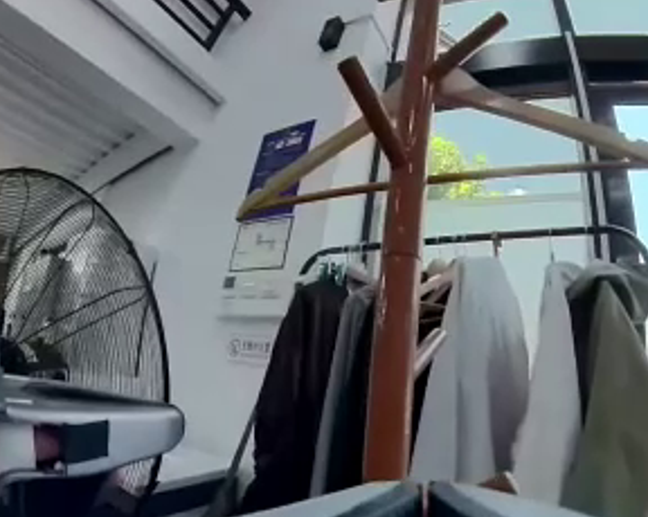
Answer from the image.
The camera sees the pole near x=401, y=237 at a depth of 0.25 m.
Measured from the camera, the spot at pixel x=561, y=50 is 1.22 m away.
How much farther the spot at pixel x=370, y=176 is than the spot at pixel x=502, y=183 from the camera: 0.26 m.
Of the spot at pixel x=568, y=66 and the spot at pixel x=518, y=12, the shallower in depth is the spot at pixel x=568, y=66.
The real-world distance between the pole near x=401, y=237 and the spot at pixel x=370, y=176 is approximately 1.34 m.
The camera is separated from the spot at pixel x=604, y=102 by 1.09 m.
